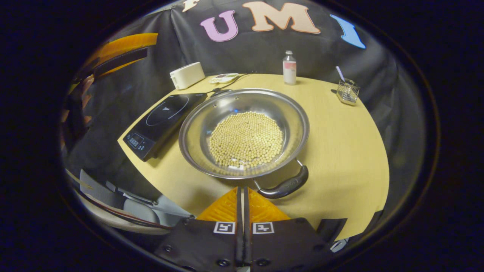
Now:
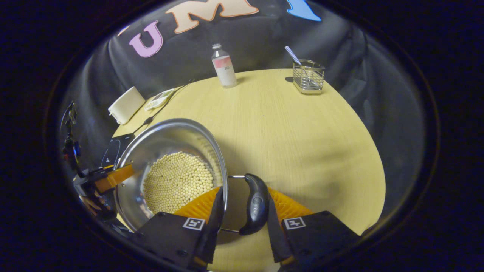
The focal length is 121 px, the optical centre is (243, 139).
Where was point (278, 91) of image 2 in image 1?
[325, 96]
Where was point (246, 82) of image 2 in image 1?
[302, 84]
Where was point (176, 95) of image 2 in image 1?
[241, 78]
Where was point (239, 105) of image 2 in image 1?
[299, 98]
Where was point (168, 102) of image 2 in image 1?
[234, 82]
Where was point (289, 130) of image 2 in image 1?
[331, 120]
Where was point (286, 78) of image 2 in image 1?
[331, 90]
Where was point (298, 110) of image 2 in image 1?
[337, 111]
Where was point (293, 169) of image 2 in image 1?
[332, 140]
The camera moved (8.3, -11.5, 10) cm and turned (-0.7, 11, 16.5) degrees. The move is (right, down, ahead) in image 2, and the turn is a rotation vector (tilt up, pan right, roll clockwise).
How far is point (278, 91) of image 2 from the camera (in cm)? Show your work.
Match in image 1: (325, 96)
Lens distortion: too large to triangulate
Depth ≈ 33.5 cm
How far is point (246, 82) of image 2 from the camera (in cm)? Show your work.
Match in image 1: (302, 84)
Lens distortion: too large to triangulate
Depth ≈ 41.0 cm
